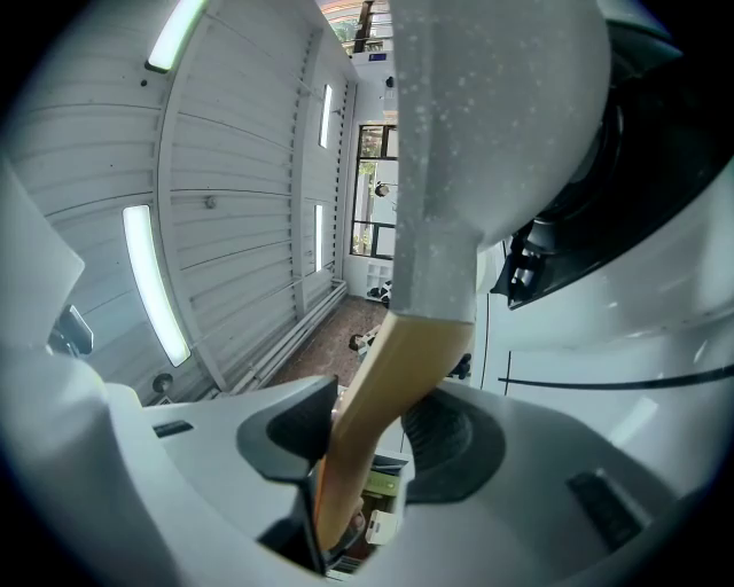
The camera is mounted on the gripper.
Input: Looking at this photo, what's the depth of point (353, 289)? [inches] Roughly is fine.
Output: Point (353, 289) sits about 180 inches away.
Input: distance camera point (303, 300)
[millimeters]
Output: 3123 millimeters.
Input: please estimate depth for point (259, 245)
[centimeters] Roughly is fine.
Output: The camera is 210 centimeters from point (259, 245).
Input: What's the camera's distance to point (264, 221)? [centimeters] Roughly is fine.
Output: Point (264, 221) sits about 207 centimeters away.
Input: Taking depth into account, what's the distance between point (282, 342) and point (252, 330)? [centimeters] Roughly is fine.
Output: Around 47 centimeters.
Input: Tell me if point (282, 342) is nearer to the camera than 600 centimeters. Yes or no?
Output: Yes.
